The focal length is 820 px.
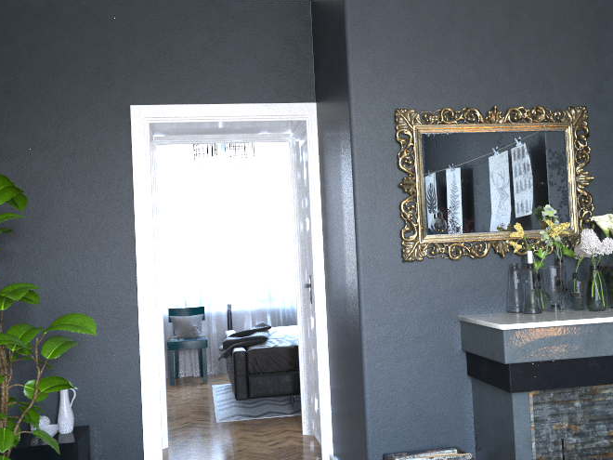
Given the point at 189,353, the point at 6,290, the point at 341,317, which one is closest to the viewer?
the point at 6,290

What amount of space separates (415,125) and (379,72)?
329mm

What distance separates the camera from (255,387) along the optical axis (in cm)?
685

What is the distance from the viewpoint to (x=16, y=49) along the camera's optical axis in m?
5.02

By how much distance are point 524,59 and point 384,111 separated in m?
0.81

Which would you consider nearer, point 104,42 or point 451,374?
point 451,374

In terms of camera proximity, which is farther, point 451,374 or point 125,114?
point 125,114

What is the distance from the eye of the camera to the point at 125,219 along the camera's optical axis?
5.07 metres

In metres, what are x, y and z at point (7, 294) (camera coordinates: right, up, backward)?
(-1.32, -0.28, -3.75)

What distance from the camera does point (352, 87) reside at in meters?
4.12

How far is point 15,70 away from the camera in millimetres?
5017

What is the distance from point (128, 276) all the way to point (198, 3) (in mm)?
1742

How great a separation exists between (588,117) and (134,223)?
2716mm

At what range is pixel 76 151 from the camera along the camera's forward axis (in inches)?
199

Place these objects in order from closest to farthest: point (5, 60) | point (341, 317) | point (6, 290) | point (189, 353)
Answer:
1. point (6, 290)
2. point (341, 317)
3. point (5, 60)
4. point (189, 353)

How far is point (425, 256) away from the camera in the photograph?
4.11 meters

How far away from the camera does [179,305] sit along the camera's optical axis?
31.3ft

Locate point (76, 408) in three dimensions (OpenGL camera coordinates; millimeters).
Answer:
(-1356, -1055, -4989)

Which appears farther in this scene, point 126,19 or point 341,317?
point 126,19

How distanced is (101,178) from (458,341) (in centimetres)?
237

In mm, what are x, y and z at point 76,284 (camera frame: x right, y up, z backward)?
(-1366, -326, -5014)

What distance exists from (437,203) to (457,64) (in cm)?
73

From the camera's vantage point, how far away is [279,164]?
32.1 feet
